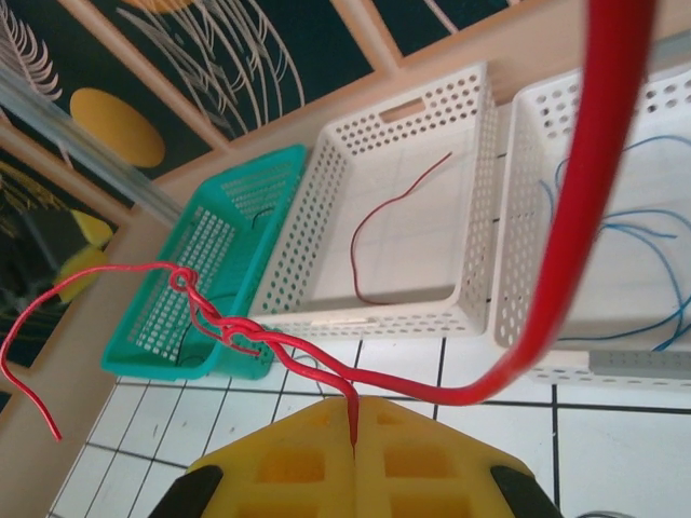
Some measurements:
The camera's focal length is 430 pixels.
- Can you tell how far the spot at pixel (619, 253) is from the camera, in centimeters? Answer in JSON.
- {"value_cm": 36.5}
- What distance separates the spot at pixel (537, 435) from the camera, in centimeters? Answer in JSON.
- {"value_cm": 32.5}
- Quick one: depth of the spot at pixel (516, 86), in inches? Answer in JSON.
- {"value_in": 21.6}
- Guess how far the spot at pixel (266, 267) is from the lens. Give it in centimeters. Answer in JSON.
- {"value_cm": 51.5}
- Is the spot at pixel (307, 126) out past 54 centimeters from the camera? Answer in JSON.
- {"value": true}
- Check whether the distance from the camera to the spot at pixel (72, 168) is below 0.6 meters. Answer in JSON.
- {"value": false}
